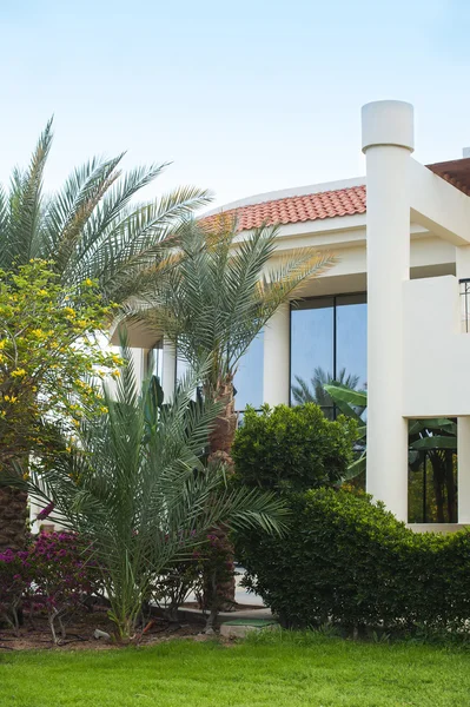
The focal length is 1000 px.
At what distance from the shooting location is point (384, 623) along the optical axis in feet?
37.4

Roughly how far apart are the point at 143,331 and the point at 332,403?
19.0 ft

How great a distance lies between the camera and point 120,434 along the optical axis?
11.5 metres

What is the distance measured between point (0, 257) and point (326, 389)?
25.6 ft

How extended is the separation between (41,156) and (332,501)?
6.20 metres

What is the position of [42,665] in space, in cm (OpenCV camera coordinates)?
(-198, 321, 1030)

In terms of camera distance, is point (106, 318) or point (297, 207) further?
point (297, 207)

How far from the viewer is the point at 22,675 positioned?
9.62 meters

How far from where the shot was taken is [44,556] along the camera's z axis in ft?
40.2

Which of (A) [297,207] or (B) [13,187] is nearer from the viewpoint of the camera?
(B) [13,187]

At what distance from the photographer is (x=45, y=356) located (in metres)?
10.1

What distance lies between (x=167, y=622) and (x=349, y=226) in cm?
902

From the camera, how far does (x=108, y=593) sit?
38.8ft

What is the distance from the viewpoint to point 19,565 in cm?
1226

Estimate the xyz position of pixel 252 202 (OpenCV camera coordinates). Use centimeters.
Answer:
(45, -382, 2522)

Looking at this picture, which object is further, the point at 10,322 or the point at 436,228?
the point at 436,228

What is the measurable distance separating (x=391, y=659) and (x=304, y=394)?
1246 cm

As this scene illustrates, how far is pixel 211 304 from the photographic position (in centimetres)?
1388

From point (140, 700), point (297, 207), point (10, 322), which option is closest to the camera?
point (140, 700)

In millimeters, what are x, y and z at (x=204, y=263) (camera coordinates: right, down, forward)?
(-437, -1285, 14242)

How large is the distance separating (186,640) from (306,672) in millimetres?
2780

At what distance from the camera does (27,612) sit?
13930mm

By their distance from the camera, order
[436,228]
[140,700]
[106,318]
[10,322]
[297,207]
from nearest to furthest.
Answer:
1. [140,700]
2. [10,322]
3. [106,318]
4. [436,228]
5. [297,207]
